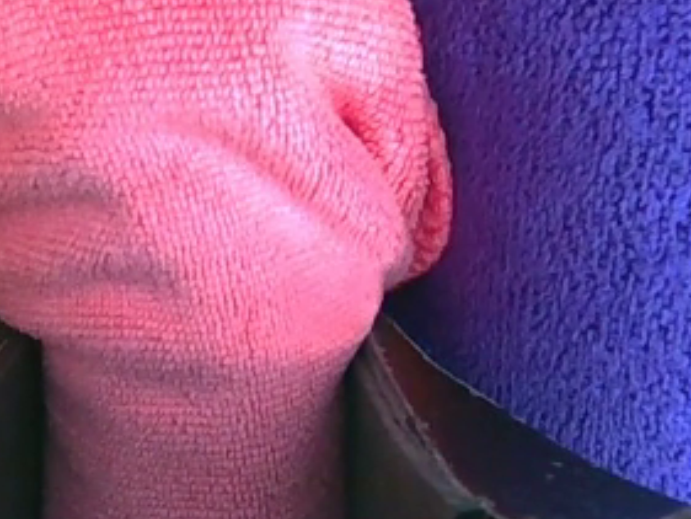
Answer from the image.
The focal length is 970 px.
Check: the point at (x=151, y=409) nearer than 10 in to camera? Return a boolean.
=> true
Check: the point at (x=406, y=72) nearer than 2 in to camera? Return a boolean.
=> false
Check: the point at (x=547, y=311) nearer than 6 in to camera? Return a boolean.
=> true
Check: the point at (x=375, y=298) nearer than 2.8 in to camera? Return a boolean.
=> false
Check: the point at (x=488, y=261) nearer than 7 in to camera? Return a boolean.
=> true
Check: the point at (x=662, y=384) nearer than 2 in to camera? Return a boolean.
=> false
